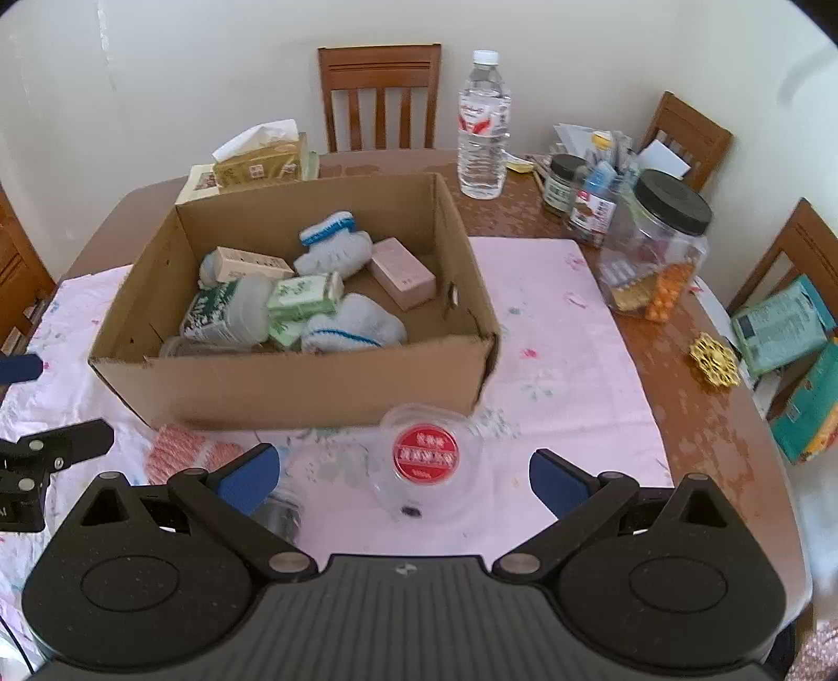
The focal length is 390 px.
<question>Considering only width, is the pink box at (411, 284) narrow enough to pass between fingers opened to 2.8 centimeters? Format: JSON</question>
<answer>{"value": false}</answer>
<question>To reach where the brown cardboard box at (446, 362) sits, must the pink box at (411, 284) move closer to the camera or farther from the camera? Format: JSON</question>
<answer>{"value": "closer"}</answer>
